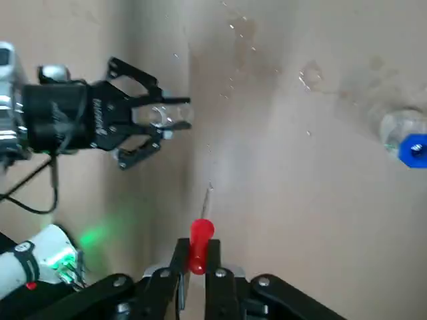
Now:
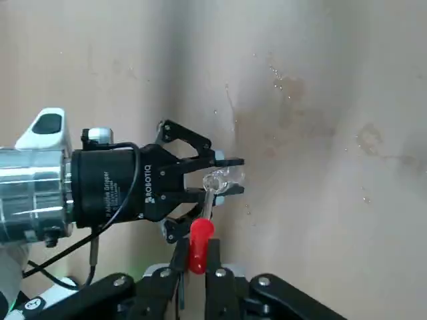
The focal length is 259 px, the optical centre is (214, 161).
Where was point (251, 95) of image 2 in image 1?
[207, 35]
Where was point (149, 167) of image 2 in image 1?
[98, 101]
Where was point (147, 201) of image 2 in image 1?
[98, 132]
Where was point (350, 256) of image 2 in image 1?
[294, 183]
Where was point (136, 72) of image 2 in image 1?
[94, 13]
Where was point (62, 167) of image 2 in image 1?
[12, 98]
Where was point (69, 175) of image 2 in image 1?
[20, 105]
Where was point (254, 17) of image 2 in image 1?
out of view
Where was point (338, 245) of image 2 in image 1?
[284, 174]
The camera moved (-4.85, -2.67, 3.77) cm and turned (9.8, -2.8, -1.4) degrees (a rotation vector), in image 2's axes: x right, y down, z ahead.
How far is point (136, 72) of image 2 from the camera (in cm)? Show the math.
Same point in image 1: (94, 13)
Lens distortion: small
Corrected for the turn = (94, 13) rotated by (-9.8, 2.8, 1.4) degrees = (120, 67)
Parallax in x = 120 - 136 = -16 px
Pixels from centre = 120 - 214 = -94 px
Depth = (focal length × move right - pixels from centre × move ahead) / parallax = (259 × (-4.85) - (-94) × 3.77) / (-16) = (-1256.15 - (-354.38)) / (-16) = -901.77 / (-16) = 56.4 cm
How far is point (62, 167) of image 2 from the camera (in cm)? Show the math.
Same point in image 1: (12, 98)
Lens distortion: small
Corrected for the turn = (12, 98) rotated by (-9.8, 2.8, 1.4) degrees = (38, 140)
Parallax in y = 140 - 167 = -27 px
Pixels from centre = 140 - 161 = -21 px
Depth = (focal length × move down - pixels from centre × move ahead) / parallax = (259 × (-2.67) - (-21) × 3.77) / (-27) = (-691.53 - (-79.17)) / (-27) = -612.36 / (-27) = 22.7 cm
